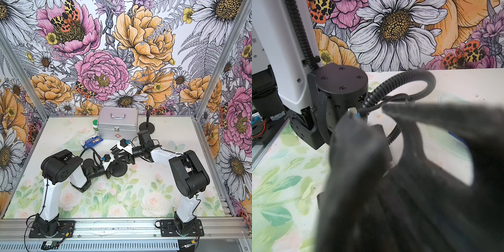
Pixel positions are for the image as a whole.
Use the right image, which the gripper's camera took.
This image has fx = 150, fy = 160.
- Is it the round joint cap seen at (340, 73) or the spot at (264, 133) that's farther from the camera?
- I'd go with the spot at (264, 133).
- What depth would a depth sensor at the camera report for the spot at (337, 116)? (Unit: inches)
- The spot at (337, 116) sits about 7 inches away.
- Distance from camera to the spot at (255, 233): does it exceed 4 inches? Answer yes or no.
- yes
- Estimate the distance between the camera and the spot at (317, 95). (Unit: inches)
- 8 inches or so.
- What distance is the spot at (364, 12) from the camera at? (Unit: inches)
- Roughly 21 inches.
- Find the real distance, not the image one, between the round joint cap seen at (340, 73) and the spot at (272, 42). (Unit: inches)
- Around 3 inches.
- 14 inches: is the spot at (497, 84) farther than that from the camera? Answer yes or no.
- yes
